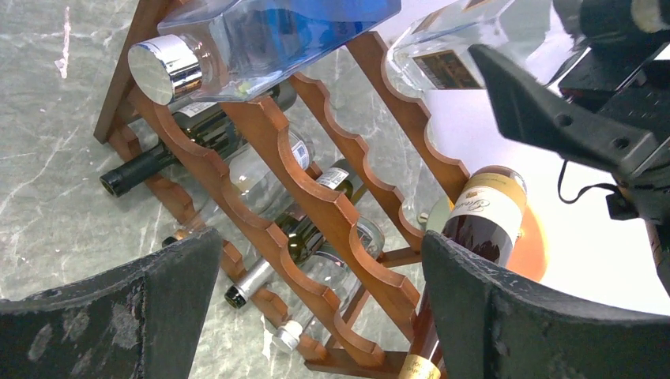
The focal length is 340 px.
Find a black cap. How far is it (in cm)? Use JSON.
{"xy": [235, 299], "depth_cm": 42.1}
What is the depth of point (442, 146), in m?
1.006
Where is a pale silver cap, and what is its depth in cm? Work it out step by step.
Location: (166, 71)
Edges: (136, 81), (192, 53)
Apparent span = √((192 - 136)² + (81 - 53)²) = 63 px
Actual span ≈ 3.6 cm
Distance from the camera = focal length · actual span / apparent span = 340 · 3.6 / 63 = 19.4 cm
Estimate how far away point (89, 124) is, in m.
0.409
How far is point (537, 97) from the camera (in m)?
0.217
